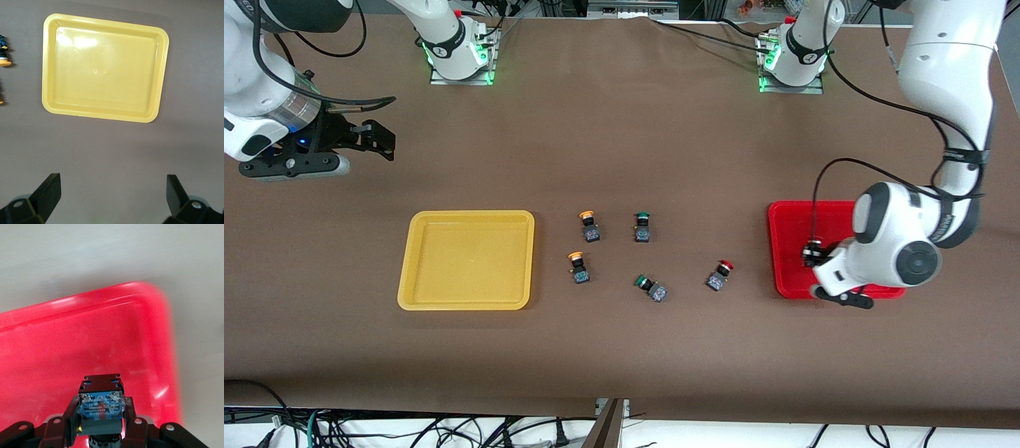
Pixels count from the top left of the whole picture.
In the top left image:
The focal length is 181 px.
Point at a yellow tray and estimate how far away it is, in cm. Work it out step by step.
Location: (102, 70)
Opposite edges: (43, 61), (163, 77)
Size in pixels = sqrt((163 - 43)**2 + (77 - 61)**2) = 121 px
Physical size ~ 33.7 cm
Depth = focal length * physical size / size in pixels = 181 * 33.7 / 121 = 50.4 cm
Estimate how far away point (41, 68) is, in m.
0.515
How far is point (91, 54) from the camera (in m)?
0.512
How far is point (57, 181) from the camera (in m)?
0.144
